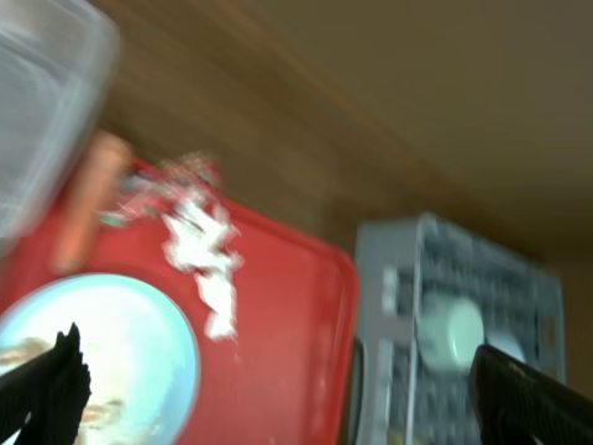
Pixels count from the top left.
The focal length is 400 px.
Q: how far to the large red serving tray seen at x=273, y=371 from gripper tips in each direction
A: I'd say 6 mm left, 293 mm down and 277 mm forward.
Q: In this wrist-cam shot, is the plate seen at x=138, y=346 right of the fingers? (Y/N)
A: N
Q: Tell me whether the jaws would still fall short of the plate seen at x=138, y=346 once pushed 170 mm along their axis. (Y/N)
A: Y
